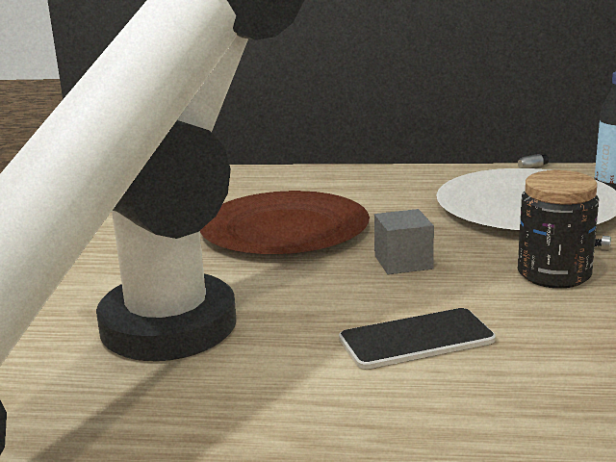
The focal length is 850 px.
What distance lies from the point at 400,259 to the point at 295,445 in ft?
1.139

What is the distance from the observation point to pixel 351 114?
1.574m

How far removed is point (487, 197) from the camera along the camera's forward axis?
1.218 m

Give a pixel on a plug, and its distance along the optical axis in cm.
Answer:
(532,161), 133.0 cm

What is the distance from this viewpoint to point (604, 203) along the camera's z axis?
1.153 metres

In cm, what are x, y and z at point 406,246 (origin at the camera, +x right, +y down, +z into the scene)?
(11.6, 1.9, 99.5)

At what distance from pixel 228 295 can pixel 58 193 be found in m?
0.299

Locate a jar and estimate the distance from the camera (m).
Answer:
(557,228), 0.920 m

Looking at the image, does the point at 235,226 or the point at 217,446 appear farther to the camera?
the point at 235,226

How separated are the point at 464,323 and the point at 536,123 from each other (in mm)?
775

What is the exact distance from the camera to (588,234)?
3.050 feet

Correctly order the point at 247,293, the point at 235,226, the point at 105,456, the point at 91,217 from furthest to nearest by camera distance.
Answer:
1. the point at 235,226
2. the point at 247,293
3. the point at 105,456
4. the point at 91,217

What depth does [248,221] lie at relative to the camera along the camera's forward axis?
46.07 inches

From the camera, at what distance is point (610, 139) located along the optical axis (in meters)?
1.199

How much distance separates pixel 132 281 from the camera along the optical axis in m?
0.848

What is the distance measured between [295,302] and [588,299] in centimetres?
32.1

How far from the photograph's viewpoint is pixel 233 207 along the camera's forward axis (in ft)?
3.947

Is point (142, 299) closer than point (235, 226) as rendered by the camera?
Yes

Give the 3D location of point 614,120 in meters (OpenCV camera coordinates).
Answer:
(0.429, -0.154, 1.187)
